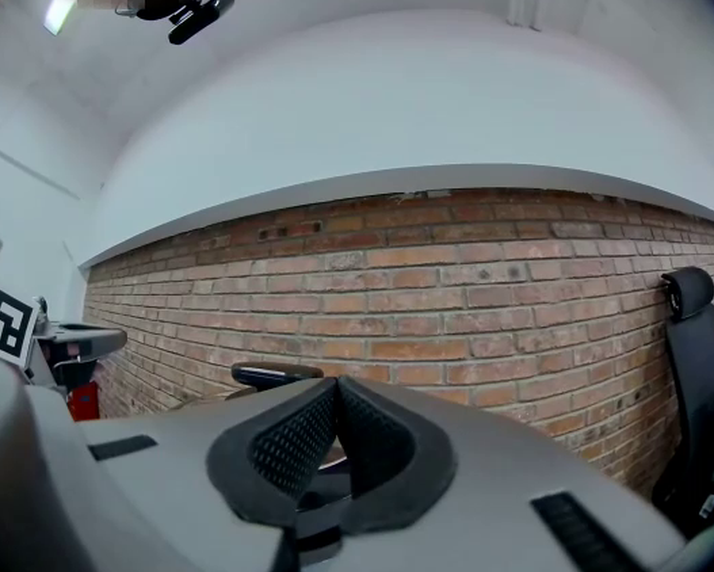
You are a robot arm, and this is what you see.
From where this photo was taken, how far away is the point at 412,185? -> Approximately 0.486 meters.
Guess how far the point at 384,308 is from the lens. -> It's roughly 0.501 meters from the lens.
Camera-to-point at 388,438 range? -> Around 0.071 meters.
